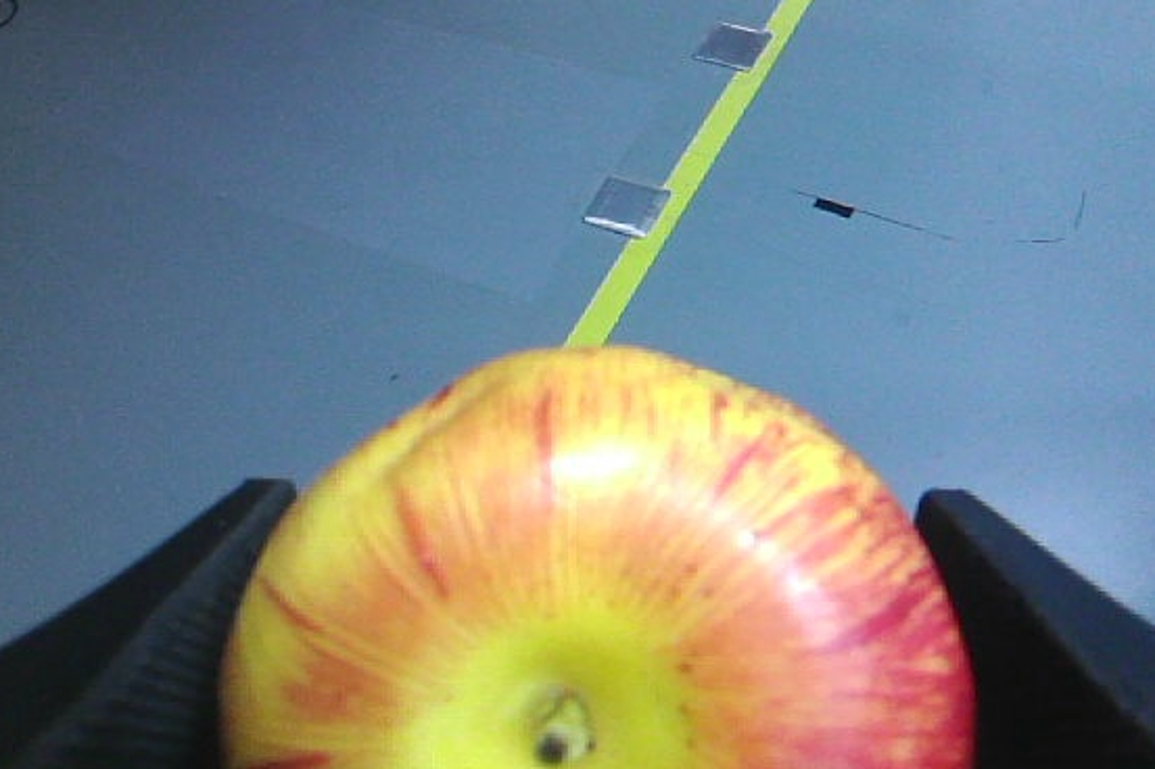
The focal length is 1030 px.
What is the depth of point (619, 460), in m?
0.094
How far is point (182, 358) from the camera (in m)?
1.620
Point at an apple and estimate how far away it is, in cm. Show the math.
Pixel: (602, 596)
Edges: (247, 591), (943, 591)
Span in the image = 943 − 247 = 696 px
Physical span ≈ 6.6 cm
Depth = focal length × physical span ÷ span in the image = 1030 × 6.6 ÷ 696 = 9.8 cm
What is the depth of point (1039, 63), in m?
1.816
